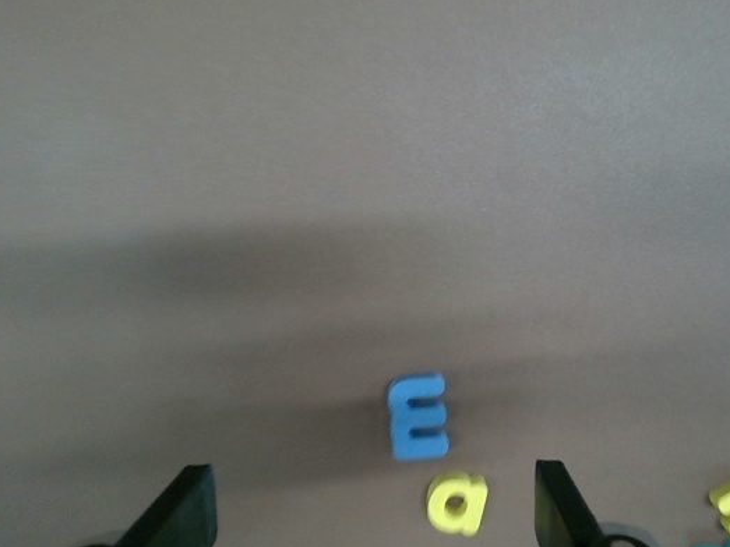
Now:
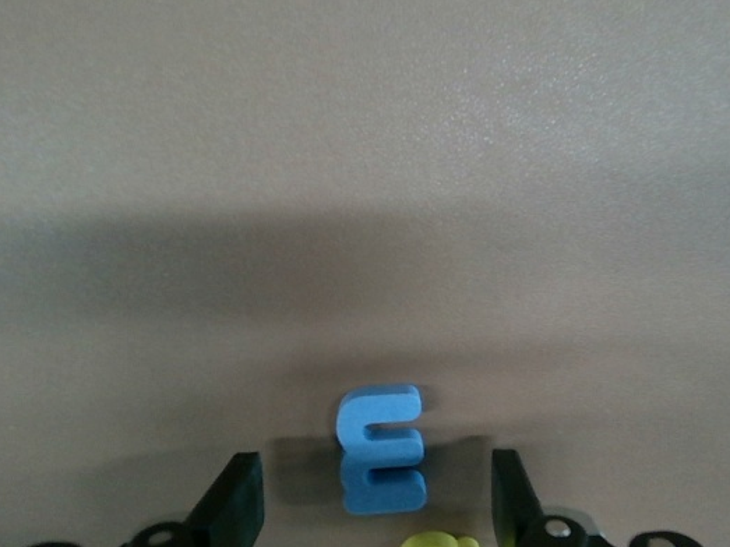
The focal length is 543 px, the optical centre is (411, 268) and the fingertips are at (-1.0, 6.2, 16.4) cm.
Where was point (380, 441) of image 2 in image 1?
[417, 410]
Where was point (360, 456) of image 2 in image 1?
[403, 420]
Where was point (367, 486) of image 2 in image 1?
[409, 439]
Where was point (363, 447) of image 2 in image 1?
[405, 413]
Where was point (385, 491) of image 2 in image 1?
[421, 443]
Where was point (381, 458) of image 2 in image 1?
[418, 422]
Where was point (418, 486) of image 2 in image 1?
[443, 439]
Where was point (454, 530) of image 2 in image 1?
[469, 470]
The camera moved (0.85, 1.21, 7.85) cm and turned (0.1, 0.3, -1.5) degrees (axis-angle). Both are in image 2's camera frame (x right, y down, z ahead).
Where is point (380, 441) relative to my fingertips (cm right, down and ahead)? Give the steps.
In image 1: (417, 410)
Lens distortion: small
Without the rotation = (417, 410) rotated by (-0.1, -0.3, 1.5) degrees = (410, 411)
Shift in x = 410 − 380 = 30 px
Pixels from centre = 410 − 411 = -1 px
Depth = (focal length × move right − pixels from centre × move ahead) / shift = (543 × 0.85 − (-1) × 7.85) / 30 = (461.55 − (-7.85)) / 30 = 469.4 / 30 = 15.6 cm
Right of the camera = (x − centre x) × depth / focal length = (380 − 411) × 15.6 / 543 = -0.9 cm
Down from the camera = (y − centre y) × depth / focal length = (441 − 268) × 15.6 / 543 = 5.0 cm
From the fingertips = (right, down, depth) − fingertips = (-0.9, 5.0, 15.6) − (-1.0, 6.2, 16.4) = (0.1, -1.2, -0.8) cm
Between the fingers? maybe
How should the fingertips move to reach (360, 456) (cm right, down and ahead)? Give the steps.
In image 1: (403, 420)
Lens distortion: small
Without the rotation = (403, 420) rotated by (-0.1, -0.3, 1.5) degrees = (396, 421)
Shift in x = 396 − 360 = 36 px
Pixels from centre = 396 − 411 = -15 px
Depth = (focal length × move right − pixels from centre × move ahead) / shift = (543 × 0.85 − (-15) × 7.85) / 36 = (461.55 − (-117.75)) / 36 = 579.3 / 36 = 16.1 cm
Right of the camera = (x − centre x) × depth / focal length = (360 − 411) × 16.1 / 543 = -1.5 cm
Down from the camera = (y − centre y) × depth / focal length = (456 − 268) × 16.1 / 543 = 5.6 cm
From the fingertips = (right, down, depth) − fingertips = (-1.5, 5.6, 16.1) − (-1.0, 6.2, 16.4) = (-0.5, -0.6, -0.3) cm
Between the fingers? yes
